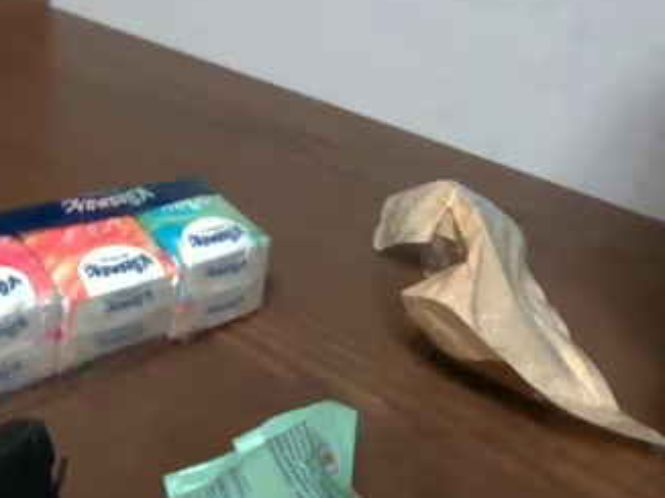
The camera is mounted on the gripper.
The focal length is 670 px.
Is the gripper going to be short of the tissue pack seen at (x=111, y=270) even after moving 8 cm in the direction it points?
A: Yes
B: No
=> A
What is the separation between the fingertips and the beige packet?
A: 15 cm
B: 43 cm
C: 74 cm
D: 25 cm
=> D
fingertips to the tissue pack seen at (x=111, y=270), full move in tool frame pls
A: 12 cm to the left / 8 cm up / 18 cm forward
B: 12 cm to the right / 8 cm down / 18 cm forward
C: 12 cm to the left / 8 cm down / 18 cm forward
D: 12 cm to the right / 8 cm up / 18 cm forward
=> C
